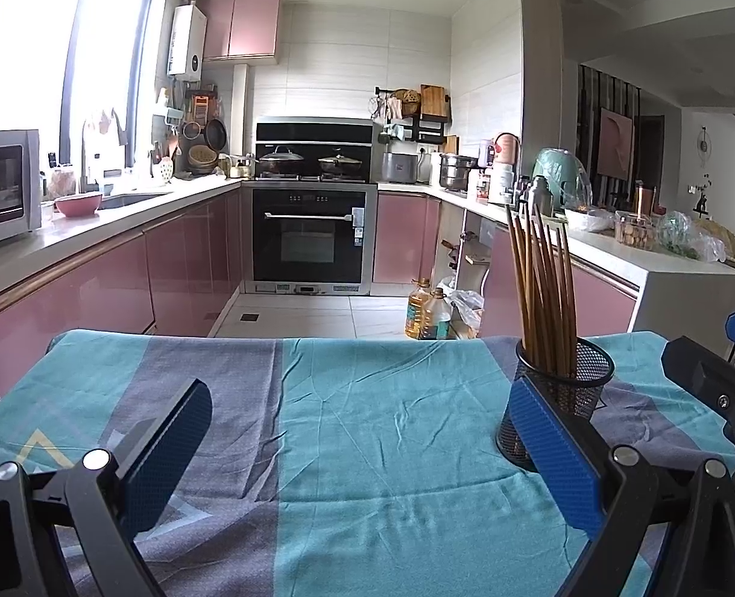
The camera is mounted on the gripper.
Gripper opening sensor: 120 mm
distance camera pixel (95,403) -> Around 28.8 cm
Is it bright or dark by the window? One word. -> Bright
i need the depth for the tablecloth at (393,428) -> Around 32.7 cm
From the camera, how far is pixel (225,373)? -> Around 37.6 cm
What is the distance between the camera and pixel (412,119)? -> Around 264.9 cm
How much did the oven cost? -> I can't tell the oven's price from a photo.
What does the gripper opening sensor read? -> The gripper opening sensor reads 120 mm.
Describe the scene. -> A gripper with blue pads is held over a table covered in a teal and grey-purple cloth, where a black mesh cup holds a bunch of thin brown sticks. Behind it is a kitchen with pink cabinets, white countertops, a built-in oven and pans on the stove. Bottles stand on the floor, and various items clutter the counters.
